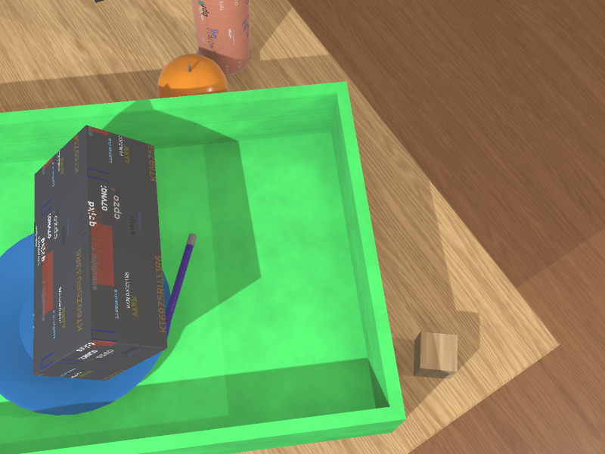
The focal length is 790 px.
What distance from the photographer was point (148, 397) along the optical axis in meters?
0.664

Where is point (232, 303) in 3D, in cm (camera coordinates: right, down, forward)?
(-6.2, 6.8, 69.8)

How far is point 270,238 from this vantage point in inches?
28.46

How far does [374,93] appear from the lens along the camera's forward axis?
168.7 centimetres

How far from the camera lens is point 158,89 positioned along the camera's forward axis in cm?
73.6

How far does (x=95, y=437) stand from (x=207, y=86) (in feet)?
1.057

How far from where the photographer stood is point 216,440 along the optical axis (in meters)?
0.583

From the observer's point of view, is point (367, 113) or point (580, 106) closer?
point (367, 113)

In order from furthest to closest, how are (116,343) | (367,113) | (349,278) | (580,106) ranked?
(580,106) → (367,113) → (349,278) → (116,343)

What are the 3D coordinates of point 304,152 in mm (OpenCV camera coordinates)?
(2, -72, 758)

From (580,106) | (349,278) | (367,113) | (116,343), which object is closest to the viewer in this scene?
(116,343)

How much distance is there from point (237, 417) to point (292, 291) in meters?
0.120

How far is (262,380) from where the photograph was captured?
67.3cm

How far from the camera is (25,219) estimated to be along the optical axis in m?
0.721

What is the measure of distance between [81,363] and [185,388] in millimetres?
108

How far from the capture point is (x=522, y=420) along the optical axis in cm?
143.6

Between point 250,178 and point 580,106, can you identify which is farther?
point 580,106

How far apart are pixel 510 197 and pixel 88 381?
114.0cm

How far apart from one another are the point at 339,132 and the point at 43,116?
0.851 ft

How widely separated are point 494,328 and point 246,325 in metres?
0.221

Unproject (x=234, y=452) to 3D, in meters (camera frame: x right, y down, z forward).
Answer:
(-0.056, 0.185, 0.645)

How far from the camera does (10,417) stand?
654 mm
